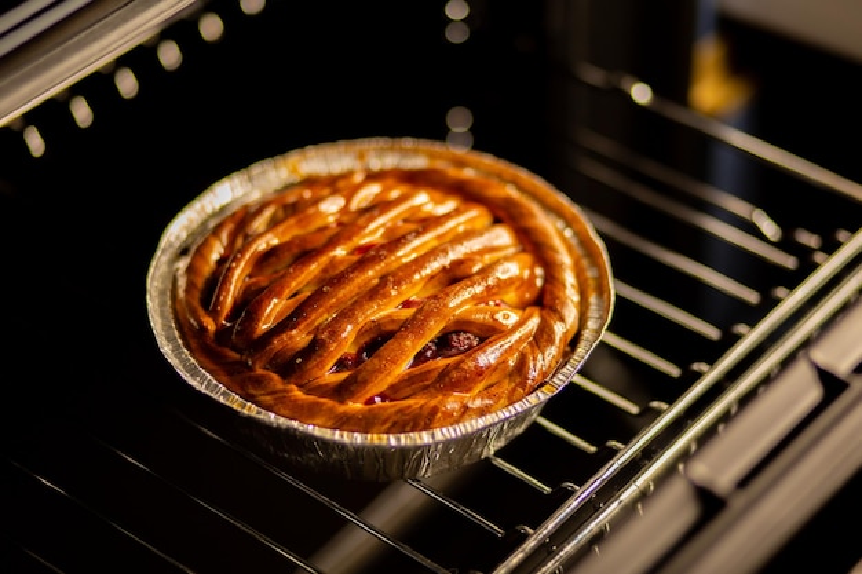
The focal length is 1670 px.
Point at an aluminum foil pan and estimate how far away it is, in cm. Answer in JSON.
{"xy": [365, 443], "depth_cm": 74.5}
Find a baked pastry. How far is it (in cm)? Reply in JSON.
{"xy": [384, 295], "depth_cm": 78.7}
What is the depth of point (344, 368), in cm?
77.6
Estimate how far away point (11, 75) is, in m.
0.675
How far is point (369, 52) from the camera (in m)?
1.015
